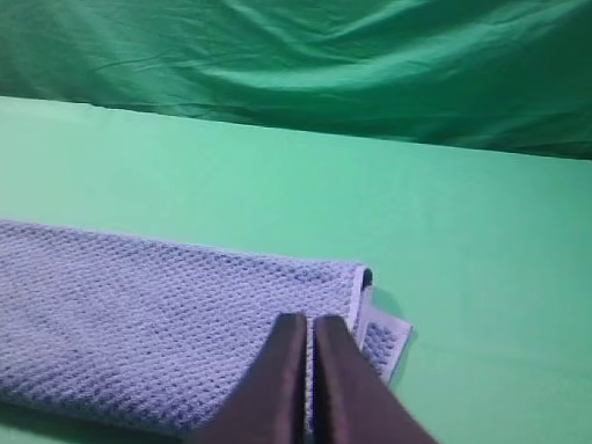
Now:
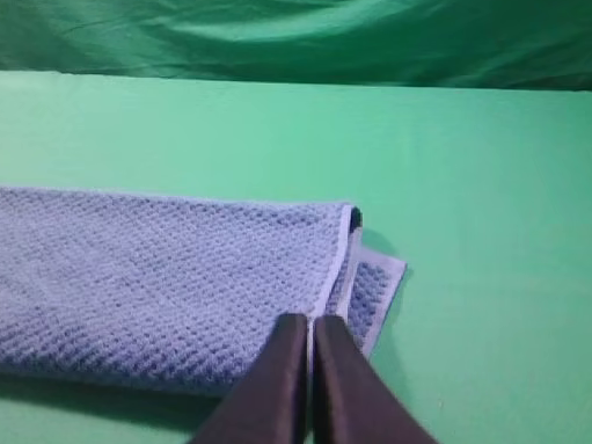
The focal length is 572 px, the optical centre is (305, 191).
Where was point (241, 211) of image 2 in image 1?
[262, 265]
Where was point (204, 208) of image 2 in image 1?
[228, 259]
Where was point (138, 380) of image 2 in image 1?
[165, 428]
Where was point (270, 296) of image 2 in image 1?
hidden
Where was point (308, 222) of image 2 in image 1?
[323, 279]
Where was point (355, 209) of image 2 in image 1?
[367, 270]
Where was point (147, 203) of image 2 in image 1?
[176, 251]
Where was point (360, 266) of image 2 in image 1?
[370, 326]
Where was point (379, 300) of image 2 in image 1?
[385, 362]
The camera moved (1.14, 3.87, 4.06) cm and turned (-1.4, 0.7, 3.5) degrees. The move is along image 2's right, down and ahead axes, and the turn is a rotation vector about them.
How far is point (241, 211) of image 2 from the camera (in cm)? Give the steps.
Same point in image 1: (262, 265)
Lens distortion: small
Corrected for the turn = (262, 265) rotated by (1.4, -0.7, -3.5) degrees = (259, 254)
Shift in y = 254 - 211 = 43 px
Pixels from centre = 254 - 191 = 63 px
Depth = (focal length * move down - pixels from centre * move ahead) / shift = (572 * 3.87 - 63 * 4.06) / 43 = (2213.64 - 255.78) / 43 = 1957.86 / 43 = 45.5 cm
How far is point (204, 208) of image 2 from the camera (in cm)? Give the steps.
Same point in image 1: (228, 259)
Lens distortion: small
Corrected for the turn = (228, 259) rotated by (1.4, -0.7, -3.5) degrees = (225, 250)
Shift in y = 250 - 208 = 42 px
Pixels from centre = 250 - 191 = 59 px
Depth = (focal length * move down - pixels from centre * move ahead) / shift = (572 * 3.87 - 59 * 4.06) / 42 = (2213.64 - 239.54) / 42 = 1974.1 / 42 = 47.0 cm
